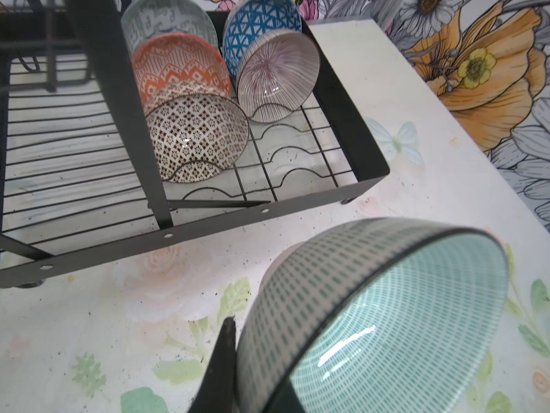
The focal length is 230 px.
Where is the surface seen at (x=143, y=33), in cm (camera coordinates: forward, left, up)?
(24.5, 15.0, 18.5)

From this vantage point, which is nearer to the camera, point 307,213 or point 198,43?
point 198,43

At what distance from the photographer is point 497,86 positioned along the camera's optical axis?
0.484 m

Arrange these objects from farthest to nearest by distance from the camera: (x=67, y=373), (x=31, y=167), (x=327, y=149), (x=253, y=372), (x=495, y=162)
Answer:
1. (x=495, y=162)
2. (x=327, y=149)
3. (x=31, y=167)
4. (x=67, y=373)
5. (x=253, y=372)

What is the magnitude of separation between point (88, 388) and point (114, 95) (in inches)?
9.62

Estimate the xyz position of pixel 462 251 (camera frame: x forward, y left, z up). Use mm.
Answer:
(88, -63, -14)

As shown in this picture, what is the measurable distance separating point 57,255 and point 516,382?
501 mm

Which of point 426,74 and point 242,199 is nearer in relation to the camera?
point 242,199

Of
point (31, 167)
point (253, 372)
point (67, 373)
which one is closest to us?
point (253, 372)

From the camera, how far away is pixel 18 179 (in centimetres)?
21.2

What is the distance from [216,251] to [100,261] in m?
0.116

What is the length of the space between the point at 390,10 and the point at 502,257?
695 mm

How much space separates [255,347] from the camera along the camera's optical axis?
0.062m

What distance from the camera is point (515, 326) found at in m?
0.347

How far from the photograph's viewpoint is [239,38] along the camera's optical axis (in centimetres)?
30.3

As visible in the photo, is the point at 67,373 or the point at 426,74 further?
the point at 426,74

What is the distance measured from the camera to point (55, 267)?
7.14 inches

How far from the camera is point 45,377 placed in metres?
0.184

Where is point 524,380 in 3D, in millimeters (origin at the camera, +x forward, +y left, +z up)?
(322, -290, -190)

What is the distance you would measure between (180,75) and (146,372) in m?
0.310

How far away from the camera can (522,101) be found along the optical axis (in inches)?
18.32

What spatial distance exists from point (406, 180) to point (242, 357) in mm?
395

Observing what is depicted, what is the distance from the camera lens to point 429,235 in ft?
0.224
